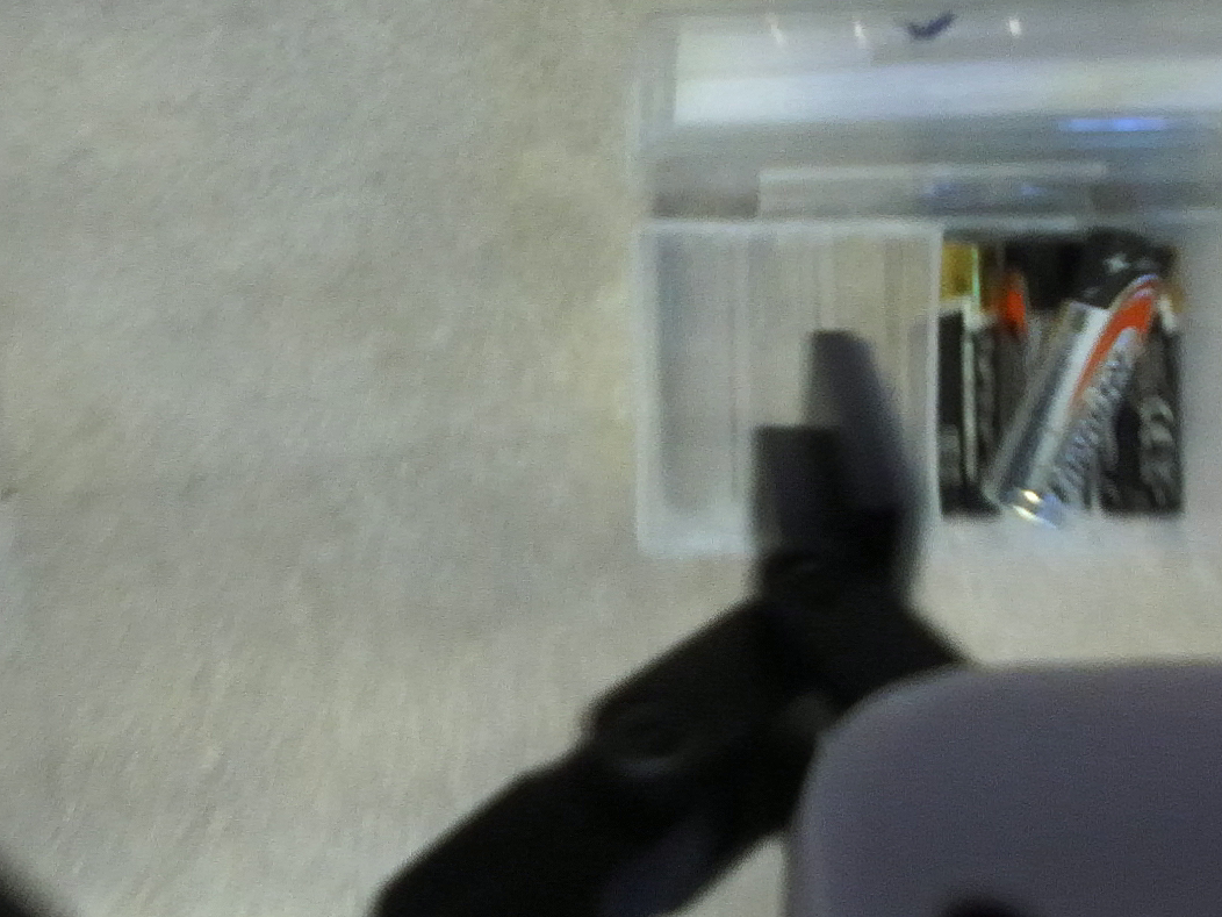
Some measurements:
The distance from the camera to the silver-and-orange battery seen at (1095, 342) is 19.7 centimeters.
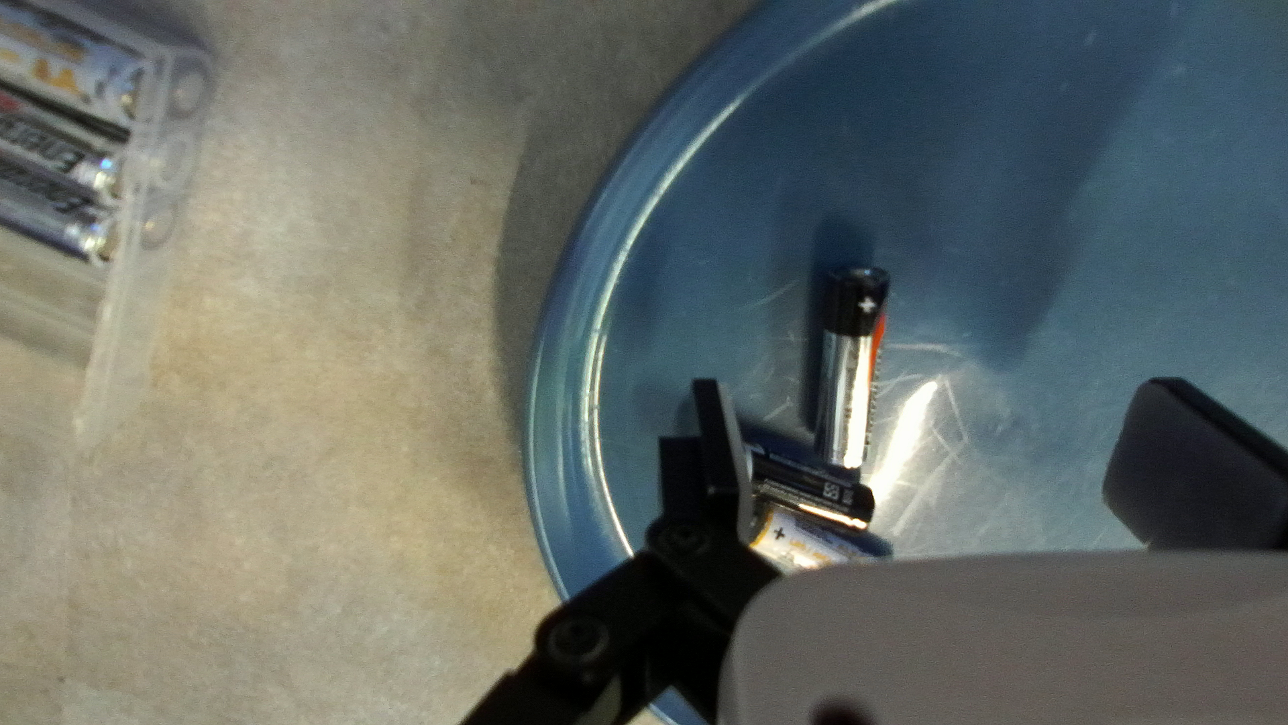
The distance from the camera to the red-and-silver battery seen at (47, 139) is 13.4 centimeters.
